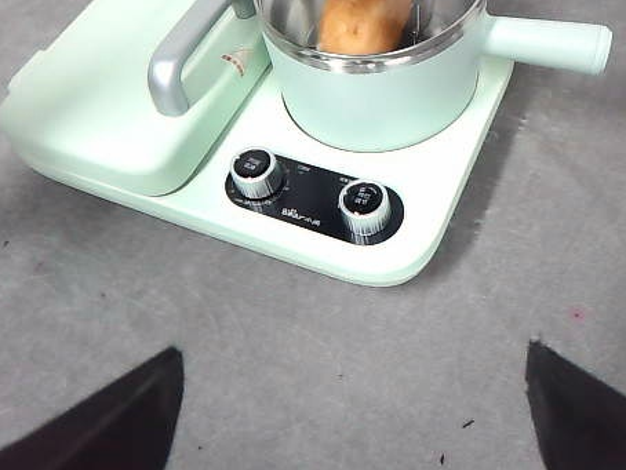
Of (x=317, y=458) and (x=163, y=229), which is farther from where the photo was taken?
(x=163, y=229)

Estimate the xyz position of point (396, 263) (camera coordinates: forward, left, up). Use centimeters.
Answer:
(39.8, -5.4, -1.9)

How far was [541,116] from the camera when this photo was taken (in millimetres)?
504

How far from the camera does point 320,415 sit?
0.410 metres

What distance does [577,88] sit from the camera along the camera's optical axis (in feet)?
1.680

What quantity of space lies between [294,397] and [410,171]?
174 millimetres

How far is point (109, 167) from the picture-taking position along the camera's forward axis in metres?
0.451

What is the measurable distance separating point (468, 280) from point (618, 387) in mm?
117

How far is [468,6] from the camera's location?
402mm

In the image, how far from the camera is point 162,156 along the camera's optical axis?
0.441 metres

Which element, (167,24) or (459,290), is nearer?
(459,290)

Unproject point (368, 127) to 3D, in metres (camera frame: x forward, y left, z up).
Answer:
(0.424, -0.038, 0.074)

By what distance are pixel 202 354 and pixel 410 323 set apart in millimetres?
149

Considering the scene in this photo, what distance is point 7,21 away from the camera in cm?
70.2

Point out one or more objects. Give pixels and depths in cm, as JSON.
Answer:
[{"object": "potato", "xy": [366, 8], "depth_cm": 41.8}, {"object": "table", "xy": [618, 235], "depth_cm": 43.6}]

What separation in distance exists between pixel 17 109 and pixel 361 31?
0.268 m

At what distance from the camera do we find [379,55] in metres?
0.373

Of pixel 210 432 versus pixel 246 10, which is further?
pixel 246 10
